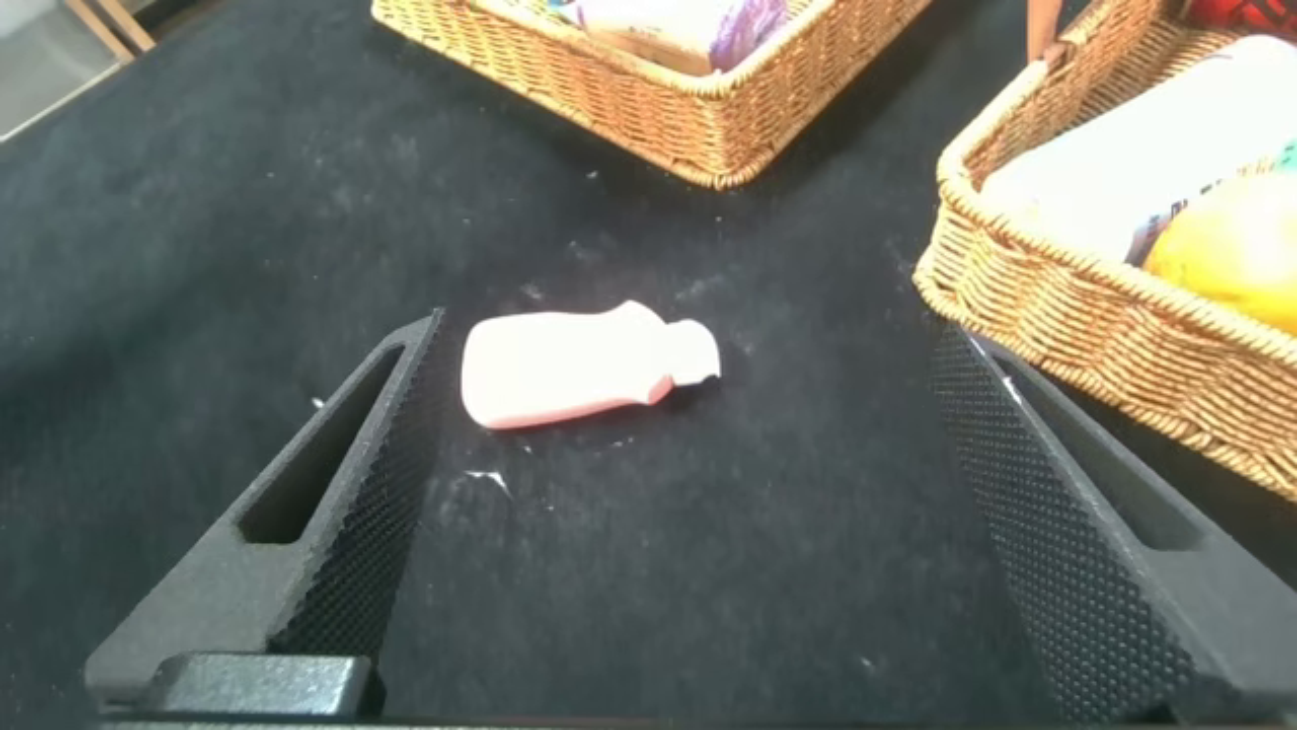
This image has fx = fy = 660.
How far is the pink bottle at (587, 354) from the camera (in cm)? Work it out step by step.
Actual size: about 4.8 cm
Opposite edges: (583, 315), (595, 413)
Apparent size = sqrt((595 - 583)^2 + (413 - 315)^2) = 99 px
Distance from the camera = focal length * actual size / apparent size = 660 * 4.8 / 99 = 32.0 cm
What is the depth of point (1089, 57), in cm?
29.8
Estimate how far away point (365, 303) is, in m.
0.38
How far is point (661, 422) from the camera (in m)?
0.30
